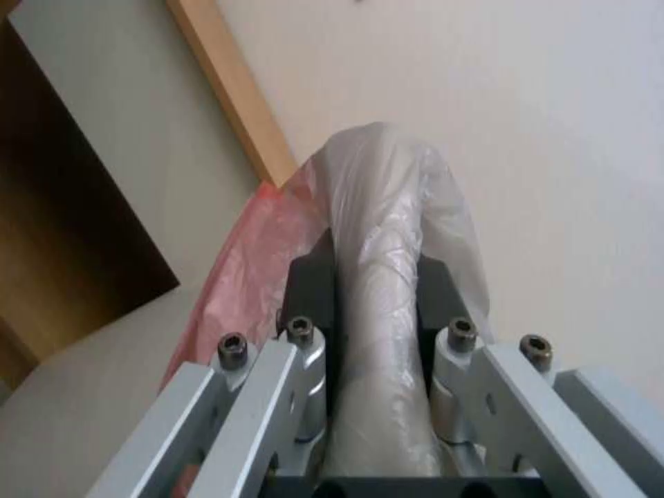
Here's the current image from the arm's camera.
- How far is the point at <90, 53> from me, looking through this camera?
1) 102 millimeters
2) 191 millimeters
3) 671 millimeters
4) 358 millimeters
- 4) 358 millimeters
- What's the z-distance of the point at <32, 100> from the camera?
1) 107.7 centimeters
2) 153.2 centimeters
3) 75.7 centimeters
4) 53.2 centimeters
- 4) 53.2 centimeters
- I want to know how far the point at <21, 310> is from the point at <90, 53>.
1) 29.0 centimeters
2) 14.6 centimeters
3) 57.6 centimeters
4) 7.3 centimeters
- 1) 29.0 centimeters
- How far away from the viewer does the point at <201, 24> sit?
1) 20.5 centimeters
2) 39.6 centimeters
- 2) 39.6 centimeters
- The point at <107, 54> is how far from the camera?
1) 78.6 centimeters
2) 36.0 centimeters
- 2) 36.0 centimeters
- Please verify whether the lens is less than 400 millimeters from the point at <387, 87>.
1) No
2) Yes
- 1) No
